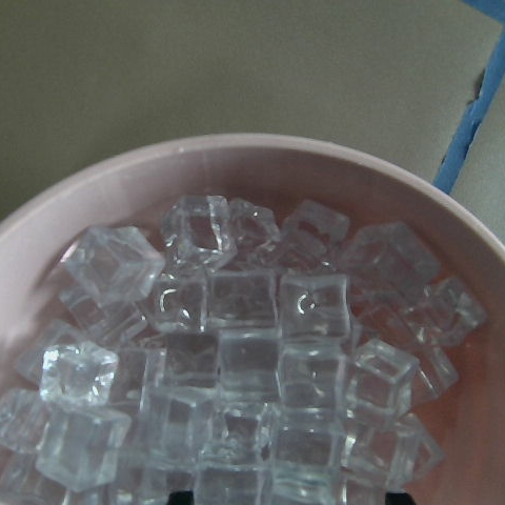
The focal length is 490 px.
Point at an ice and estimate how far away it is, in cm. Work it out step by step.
Location: (22, 415)
Edges: (8, 447), (33, 391)
Size in pixels = sqrt((33 - 8)**2 + (447 - 391)**2) = 61 px
Real size ~ 2.1 cm
Depth = focal length * real size / size in pixels = 490 * 2.1 / 61 = 16.9 cm
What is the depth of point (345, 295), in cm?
17.5
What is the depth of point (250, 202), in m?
0.182
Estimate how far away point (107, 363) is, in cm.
17.0
